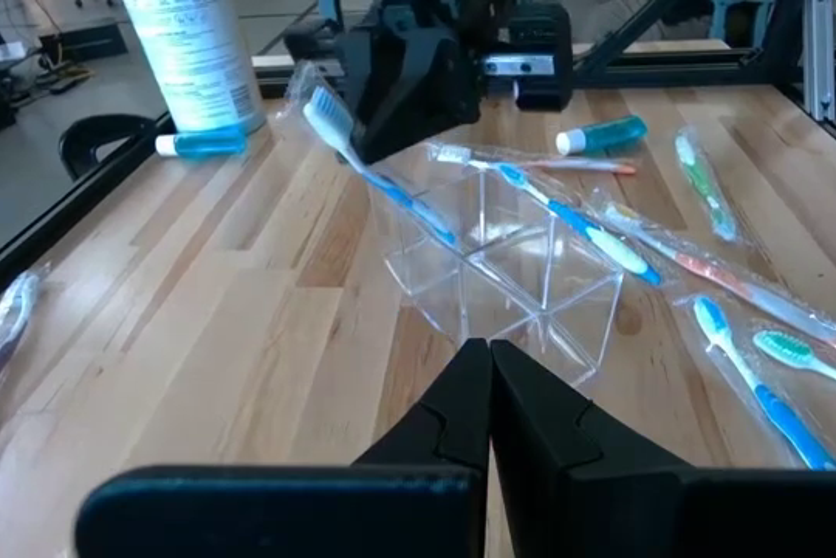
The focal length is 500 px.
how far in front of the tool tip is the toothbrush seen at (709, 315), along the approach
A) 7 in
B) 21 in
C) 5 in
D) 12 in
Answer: A
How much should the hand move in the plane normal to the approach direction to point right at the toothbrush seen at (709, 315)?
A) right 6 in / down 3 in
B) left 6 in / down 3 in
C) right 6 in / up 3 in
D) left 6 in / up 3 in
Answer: A
